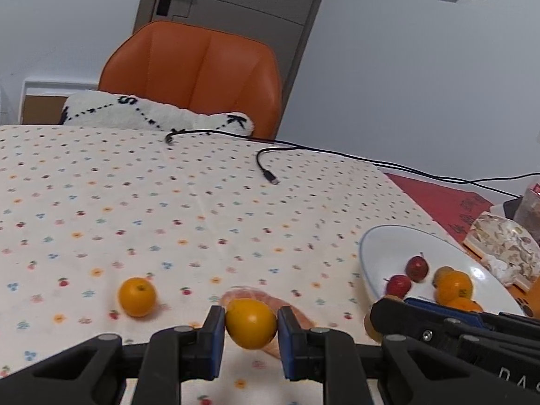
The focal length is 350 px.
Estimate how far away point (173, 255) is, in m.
0.272
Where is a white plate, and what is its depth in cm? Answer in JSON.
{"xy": [387, 247], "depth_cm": 33.1}
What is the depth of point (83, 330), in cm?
18.8
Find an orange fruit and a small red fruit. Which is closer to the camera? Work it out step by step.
Orange fruit: pixel (135, 294), depth ≈ 20.1 cm
Small red fruit: pixel (400, 283), depth ≈ 28.2 cm
Comparison: 20.1 < 28.2
Closer to the camera: orange fruit
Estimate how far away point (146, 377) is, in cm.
7.4
